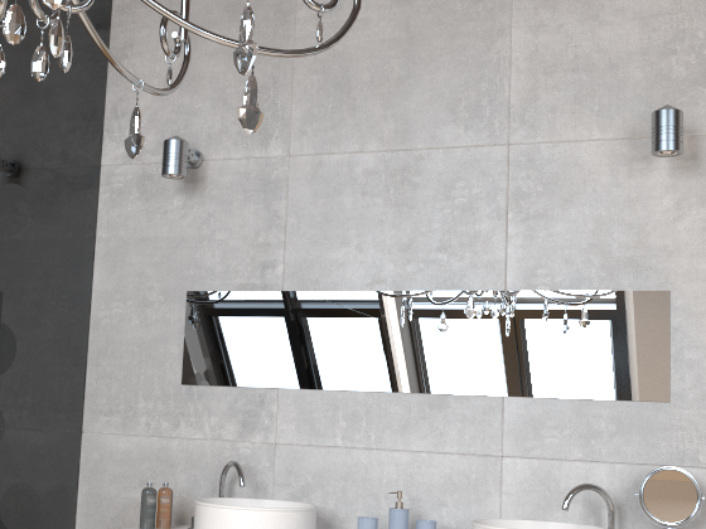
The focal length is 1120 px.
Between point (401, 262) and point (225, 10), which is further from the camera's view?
point (225, 10)

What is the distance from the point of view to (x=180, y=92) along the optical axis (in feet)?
15.2

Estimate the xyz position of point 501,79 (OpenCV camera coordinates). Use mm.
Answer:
(544, -683, 4199)

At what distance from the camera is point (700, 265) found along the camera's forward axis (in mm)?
3879

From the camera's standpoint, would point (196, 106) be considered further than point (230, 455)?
Yes

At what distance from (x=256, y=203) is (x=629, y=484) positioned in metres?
1.75

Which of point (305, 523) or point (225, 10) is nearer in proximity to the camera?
point (305, 523)

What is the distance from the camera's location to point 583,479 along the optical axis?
389cm

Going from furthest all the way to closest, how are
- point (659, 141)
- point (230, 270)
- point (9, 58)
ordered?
point (230, 270), point (9, 58), point (659, 141)

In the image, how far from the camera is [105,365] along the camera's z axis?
455cm

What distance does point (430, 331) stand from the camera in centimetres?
413

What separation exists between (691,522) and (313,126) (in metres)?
1.99

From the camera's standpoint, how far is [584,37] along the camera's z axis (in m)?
4.12

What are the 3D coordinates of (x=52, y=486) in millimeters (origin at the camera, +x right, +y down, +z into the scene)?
(-1188, 880, 4337)

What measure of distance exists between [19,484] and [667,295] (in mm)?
2443

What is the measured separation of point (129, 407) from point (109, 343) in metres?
0.28

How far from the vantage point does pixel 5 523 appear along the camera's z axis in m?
4.05

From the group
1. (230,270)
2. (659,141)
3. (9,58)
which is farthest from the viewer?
(230,270)

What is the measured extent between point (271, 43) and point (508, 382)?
65.5 inches

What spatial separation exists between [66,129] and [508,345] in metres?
1.95

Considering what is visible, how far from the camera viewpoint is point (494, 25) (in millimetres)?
4238

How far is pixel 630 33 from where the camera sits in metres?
4.07

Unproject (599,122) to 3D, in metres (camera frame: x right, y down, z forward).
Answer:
(0.87, -0.50, 4.06)
